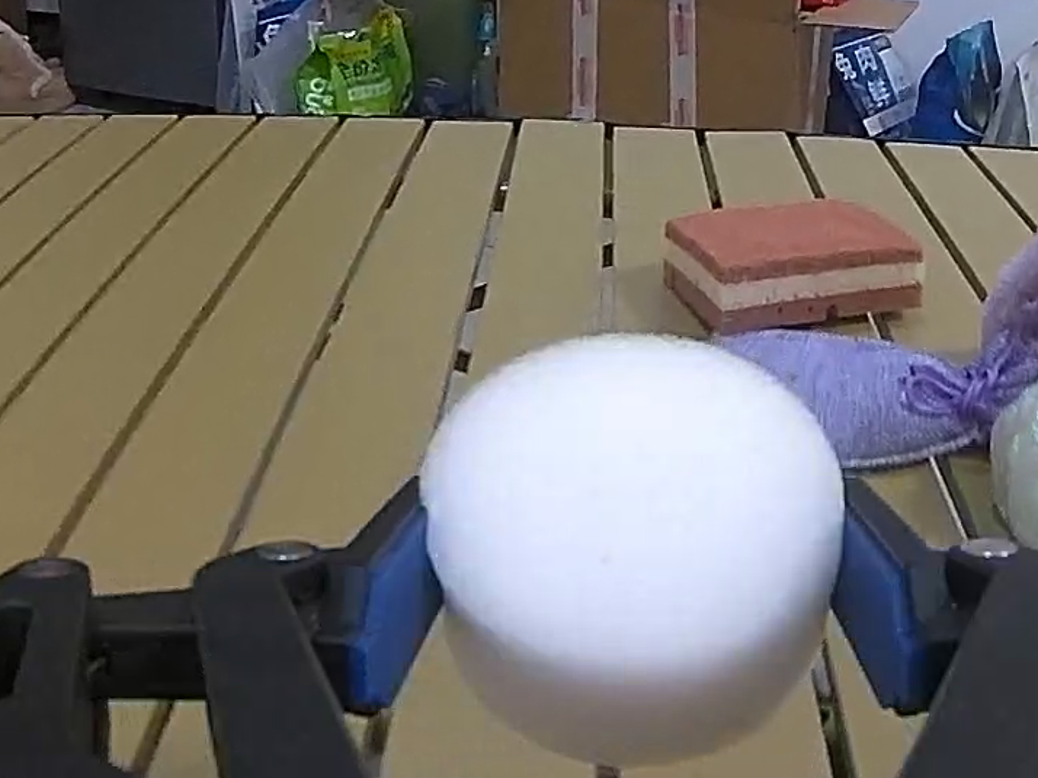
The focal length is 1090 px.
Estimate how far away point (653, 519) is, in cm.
11.6
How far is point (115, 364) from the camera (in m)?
0.42
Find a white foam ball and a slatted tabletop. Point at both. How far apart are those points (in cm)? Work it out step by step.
White foam ball: pixel (633, 534), depth ≈ 11.5 cm
Slatted tabletop: pixel (63, 284), depth ≈ 47.5 cm
Offset in the image plane ≈ 28.1 cm
Depth offset = 47.5 - 11.5 = 36.0 cm
Distance = √(offset in the image plane² + depth offset²) = √(28.1² + 36.0²) = 45.7 cm
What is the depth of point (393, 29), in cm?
213.8
